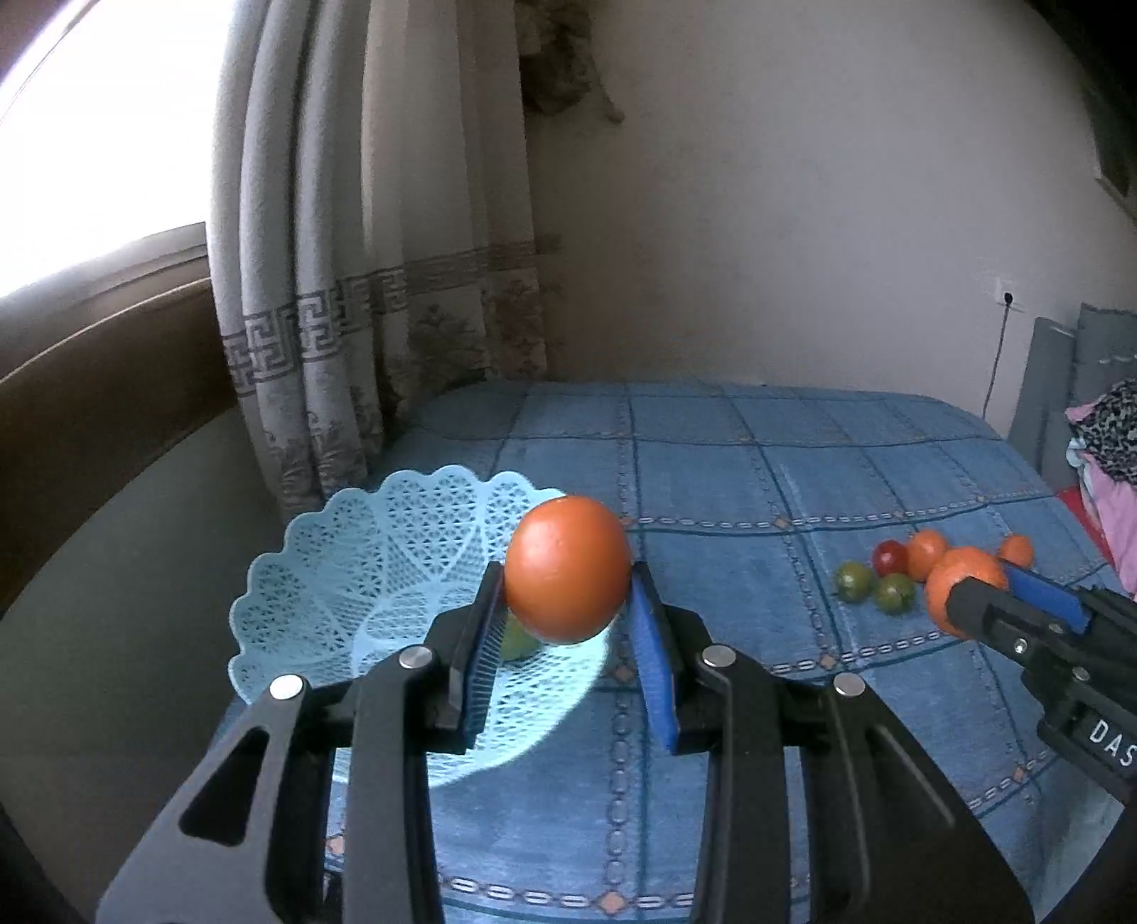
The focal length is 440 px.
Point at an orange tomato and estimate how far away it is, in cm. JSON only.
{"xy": [566, 559], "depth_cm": 10.7}
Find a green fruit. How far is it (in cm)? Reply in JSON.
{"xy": [854, 578], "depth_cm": 23.8}
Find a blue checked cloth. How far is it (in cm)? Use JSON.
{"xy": [744, 492], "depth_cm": 35.4}
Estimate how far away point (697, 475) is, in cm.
37.6
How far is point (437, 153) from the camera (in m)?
0.454
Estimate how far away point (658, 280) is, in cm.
108.7
